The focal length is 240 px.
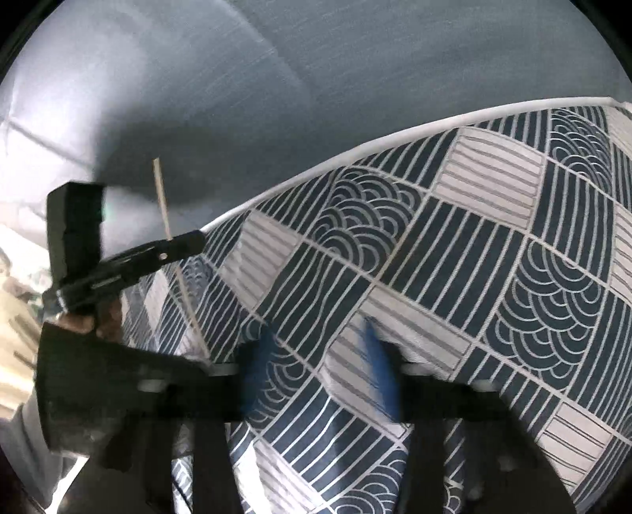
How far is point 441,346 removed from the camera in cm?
11.9

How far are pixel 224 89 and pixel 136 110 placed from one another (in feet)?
0.243

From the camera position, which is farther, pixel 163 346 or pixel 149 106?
pixel 163 346

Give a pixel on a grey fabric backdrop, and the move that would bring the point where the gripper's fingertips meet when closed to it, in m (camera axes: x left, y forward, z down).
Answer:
[356,59], offset (-0.025, -0.016, -0.166)

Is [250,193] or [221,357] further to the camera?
[250,193]

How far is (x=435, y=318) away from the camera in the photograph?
12.6 cm

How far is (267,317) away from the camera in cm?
18.8

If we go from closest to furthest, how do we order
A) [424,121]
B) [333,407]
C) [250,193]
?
[333,407]
[424,121]
[250,193]

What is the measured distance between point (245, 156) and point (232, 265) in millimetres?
106

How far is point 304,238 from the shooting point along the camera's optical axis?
7.72 inches

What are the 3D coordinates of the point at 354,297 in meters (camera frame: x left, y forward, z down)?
(-0.025, 0.157, 0.022)

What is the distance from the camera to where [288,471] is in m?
0.130

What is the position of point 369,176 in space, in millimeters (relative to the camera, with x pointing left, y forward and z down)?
(-43, 182, -69)

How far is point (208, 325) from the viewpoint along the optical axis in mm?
223

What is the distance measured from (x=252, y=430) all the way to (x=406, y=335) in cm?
14.0

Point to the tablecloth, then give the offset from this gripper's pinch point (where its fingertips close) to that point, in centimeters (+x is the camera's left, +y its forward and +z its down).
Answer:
(474, 277), offset (-9.2, -0.8, -2.8)

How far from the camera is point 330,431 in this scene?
13.0 cm

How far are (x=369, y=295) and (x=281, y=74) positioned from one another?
15.6 centimetres

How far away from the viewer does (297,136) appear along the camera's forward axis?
17.4cm

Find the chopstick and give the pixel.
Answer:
(164, 206)
